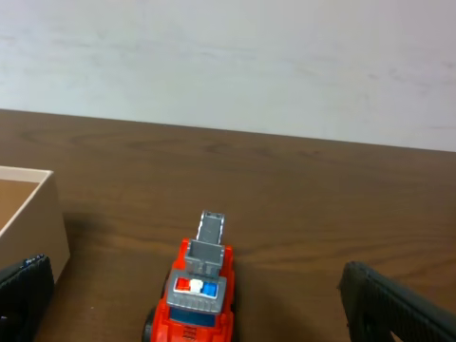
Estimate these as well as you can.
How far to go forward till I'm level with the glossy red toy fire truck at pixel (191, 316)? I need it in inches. 3.1 in more.
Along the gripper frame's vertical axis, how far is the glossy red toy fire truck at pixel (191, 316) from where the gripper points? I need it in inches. Move the gripper 4.3 in down.
